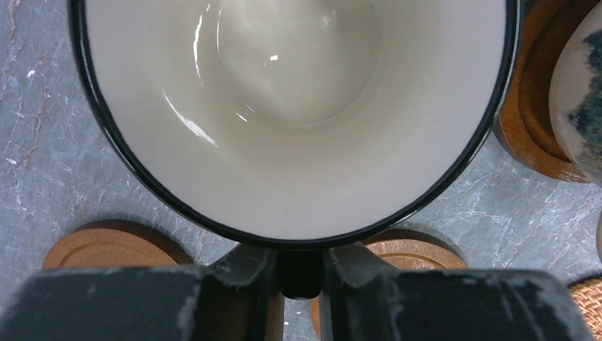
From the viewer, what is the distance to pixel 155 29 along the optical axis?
89 mm

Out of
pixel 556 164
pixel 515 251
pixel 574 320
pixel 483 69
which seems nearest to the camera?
pixel 574 320

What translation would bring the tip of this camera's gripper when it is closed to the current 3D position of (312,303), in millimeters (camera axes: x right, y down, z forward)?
(6, 72, 59)

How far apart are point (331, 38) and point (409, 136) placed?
0.194 feet

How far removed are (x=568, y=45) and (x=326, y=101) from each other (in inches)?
3.96

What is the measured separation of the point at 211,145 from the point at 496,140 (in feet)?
0.514

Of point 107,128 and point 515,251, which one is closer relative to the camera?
point 107,128

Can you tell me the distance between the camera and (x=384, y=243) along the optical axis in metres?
0.183

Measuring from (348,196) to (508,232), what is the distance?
6.18 inches

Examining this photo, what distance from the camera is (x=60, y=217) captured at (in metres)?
0.202

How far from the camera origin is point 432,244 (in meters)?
0.182

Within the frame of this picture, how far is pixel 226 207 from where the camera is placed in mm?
83

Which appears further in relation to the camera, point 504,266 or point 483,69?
point 504,266

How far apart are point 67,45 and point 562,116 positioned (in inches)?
9.52

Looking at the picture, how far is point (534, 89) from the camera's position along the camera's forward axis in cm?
15.0

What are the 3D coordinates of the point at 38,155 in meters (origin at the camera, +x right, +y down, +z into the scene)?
(-0.166, -0.010, 0.188)

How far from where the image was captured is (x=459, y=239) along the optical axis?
191 millimetres

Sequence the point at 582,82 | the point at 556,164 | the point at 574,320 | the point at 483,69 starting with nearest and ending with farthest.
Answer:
the point at 574,320
the point at 483,69
the point at 582,82
the point at 556,164

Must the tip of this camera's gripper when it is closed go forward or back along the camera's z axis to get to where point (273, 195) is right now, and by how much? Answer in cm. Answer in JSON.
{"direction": "back", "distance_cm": 6.3}

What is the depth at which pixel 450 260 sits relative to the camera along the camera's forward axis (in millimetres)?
185

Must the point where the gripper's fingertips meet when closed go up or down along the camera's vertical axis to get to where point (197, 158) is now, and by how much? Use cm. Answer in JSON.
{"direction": "up", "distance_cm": 2.2}

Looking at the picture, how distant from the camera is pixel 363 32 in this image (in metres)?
0.115

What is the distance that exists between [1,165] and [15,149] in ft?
0.055

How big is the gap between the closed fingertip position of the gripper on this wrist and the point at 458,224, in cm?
10.4

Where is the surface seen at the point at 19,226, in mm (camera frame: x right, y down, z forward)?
(-194, 37, 206)

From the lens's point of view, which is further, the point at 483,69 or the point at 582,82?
the point at 582,82

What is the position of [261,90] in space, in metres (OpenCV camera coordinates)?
(-0.017, -0.031, 0.118)
